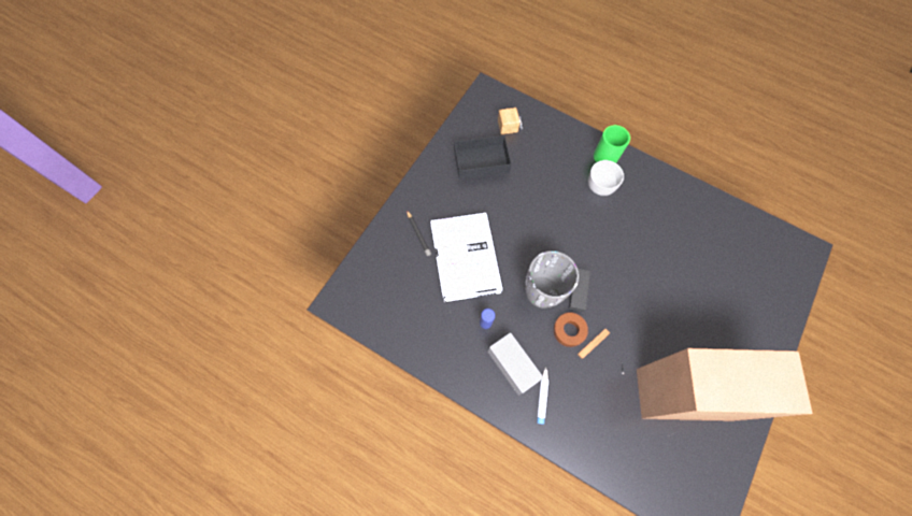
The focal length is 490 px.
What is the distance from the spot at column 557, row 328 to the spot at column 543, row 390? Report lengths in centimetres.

about 12.6 cm

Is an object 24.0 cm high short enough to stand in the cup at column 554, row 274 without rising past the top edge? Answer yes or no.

no

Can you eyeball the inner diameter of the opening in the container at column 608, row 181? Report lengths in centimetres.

about 6.8 cm

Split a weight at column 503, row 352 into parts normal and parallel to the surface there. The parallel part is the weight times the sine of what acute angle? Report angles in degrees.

about 1°

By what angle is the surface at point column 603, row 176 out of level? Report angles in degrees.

about 1°

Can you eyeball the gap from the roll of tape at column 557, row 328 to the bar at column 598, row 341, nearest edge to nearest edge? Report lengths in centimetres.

about 1.2 cm

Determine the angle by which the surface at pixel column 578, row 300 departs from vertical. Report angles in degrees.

about 89°

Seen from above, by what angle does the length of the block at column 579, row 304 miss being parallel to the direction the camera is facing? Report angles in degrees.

about 9°

